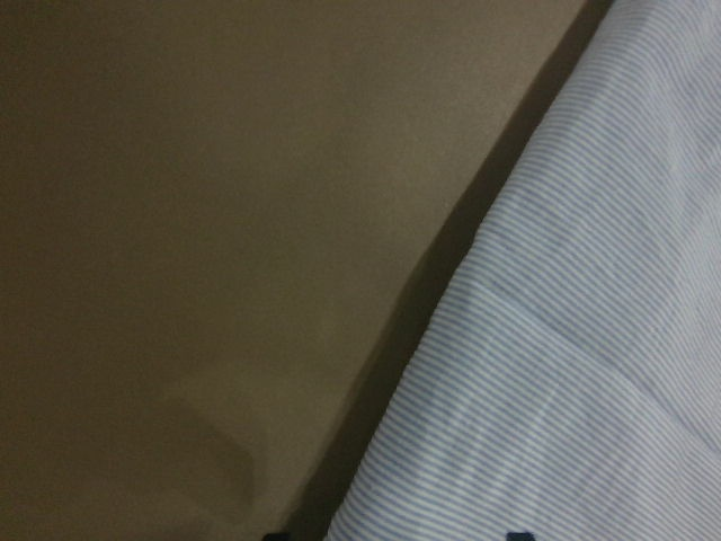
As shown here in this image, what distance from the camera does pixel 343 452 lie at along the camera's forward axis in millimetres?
180

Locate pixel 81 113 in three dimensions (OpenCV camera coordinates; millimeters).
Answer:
(-72, -41, 135)

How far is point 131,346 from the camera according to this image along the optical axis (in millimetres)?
148

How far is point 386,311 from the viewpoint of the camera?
18.2cm

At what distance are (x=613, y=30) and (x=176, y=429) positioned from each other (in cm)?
21.6

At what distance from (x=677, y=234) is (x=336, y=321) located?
160 millimetres

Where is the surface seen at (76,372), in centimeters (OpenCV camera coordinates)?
(-7.8, 2.7, 14.3)

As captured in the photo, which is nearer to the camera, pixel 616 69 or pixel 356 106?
pixel 356 106

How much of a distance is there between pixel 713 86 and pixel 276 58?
0.20m

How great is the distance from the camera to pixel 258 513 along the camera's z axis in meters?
0.17

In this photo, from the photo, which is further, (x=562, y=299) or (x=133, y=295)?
(x=562, y=299)

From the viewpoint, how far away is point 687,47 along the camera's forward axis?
0.22 m

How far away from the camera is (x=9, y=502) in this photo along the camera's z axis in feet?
0.45

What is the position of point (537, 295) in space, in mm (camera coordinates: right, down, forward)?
(68, 9, 202)

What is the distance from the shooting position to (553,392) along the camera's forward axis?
0.21 m

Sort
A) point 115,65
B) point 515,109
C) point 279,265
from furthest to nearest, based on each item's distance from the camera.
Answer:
point 515,109, point 279,265, point 115,65

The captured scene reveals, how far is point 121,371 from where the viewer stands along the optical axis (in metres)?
0.15

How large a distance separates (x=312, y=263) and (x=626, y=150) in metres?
0.14

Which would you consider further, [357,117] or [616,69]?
[616,69]

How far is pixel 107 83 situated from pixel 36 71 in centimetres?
1.6

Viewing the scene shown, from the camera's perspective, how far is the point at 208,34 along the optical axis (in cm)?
14.6

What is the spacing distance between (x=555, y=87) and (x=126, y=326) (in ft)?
0.58

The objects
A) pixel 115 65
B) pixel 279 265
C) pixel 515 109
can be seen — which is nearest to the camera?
pixel 115 65
